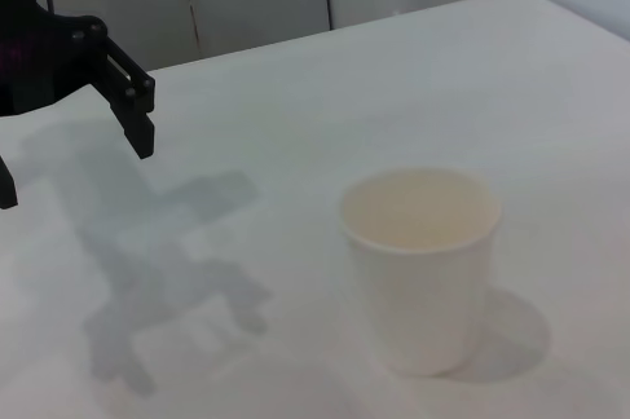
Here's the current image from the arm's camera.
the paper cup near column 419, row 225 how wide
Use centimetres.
around 6.3 cm
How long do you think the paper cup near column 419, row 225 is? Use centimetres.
around 10.1 cm
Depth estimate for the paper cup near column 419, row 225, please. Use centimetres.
around 38.3 cm
